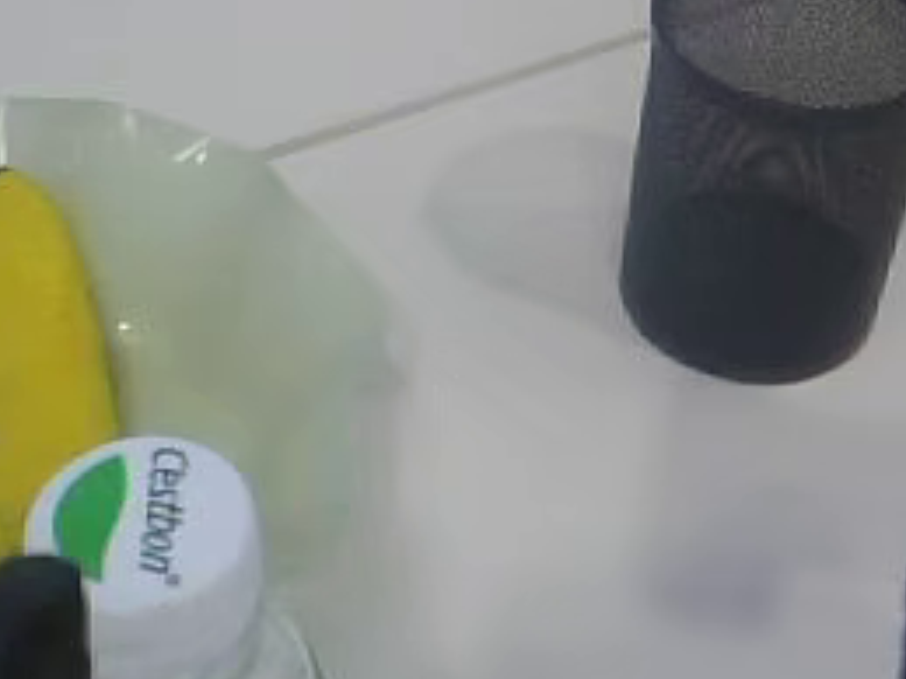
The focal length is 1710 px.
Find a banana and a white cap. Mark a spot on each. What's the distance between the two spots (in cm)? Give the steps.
Banana: pixel (36, 407), depth ≈ 43.0 cm
White cap: pixel (155, 519), depth ≈ 23.7 cm
Difference in the image plane ≈ 6.5 cm
Depth difference = 43.0 - 23.7 = 19.3 cm
Distance = √(difference in the image plane² + depth difference²) = √(6.5² + 19.3²) = 20.4 cm
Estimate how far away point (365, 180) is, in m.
0.565
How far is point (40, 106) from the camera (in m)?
0.503
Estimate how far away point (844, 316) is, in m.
0.496
